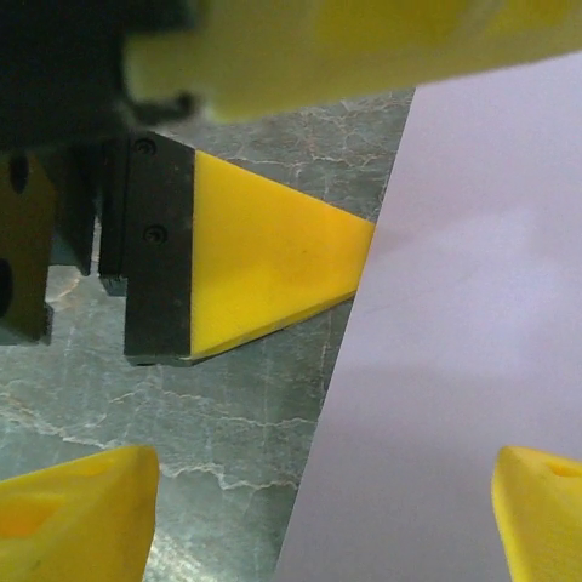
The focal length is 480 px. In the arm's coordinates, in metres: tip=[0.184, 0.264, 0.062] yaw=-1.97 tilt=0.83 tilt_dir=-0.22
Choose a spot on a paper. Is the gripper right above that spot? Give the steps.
Paper: at (531, 314)
Spot straight below the gripper: (357, 466)
Gap right in the image: about 0.053 m
Gap up in the image: about 0.043 m
Image right, in the arm's axes = (cos(yaw), sin(yaw)) = (cos(-1.97), sin(-1.97)) = (-0.389, -0.921)
Image up, in the arm's axes = (-sin(yaw), cos(yaw)) = (0.921, -0.389)
Move = gap right * image right + gap up * image up = 0.053 * (-0.389, -0.921) + 0.043 * (0.921, -0.389) = (0.019, -0.066) m
Goal = tip + move = (0.184, 0.264) + (0.019, -0.066) = (0.203, 0.198) m
Length of the move = sqrt(0.019^2 + (-0.066)^2) = 0.069 m
Lined up (within 0.02 m)? 0.069 >= 0.02, so no
